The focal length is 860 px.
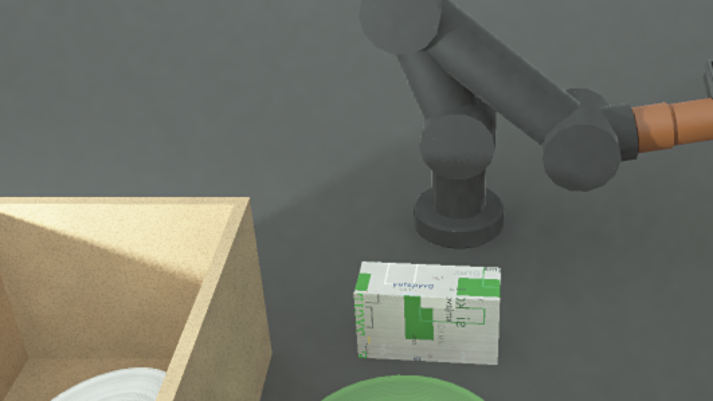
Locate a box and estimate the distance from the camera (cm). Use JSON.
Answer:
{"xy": [427, 313], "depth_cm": 97.3}

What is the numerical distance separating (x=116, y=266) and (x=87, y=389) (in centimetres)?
14.2

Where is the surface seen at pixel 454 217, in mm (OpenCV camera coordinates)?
(138, 25, 1201)

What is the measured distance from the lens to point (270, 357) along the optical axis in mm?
1036

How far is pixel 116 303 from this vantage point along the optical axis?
3.297 ft

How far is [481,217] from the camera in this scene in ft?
3.931

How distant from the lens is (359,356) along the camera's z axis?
3.360 feet

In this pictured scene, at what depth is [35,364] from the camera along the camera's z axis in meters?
1.053

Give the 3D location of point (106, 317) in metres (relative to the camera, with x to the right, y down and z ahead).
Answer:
(-0.284, 0.133, 1.017)

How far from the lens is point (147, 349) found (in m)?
1.039

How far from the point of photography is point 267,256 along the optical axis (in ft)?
3.975

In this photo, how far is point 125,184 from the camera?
1.403 metres
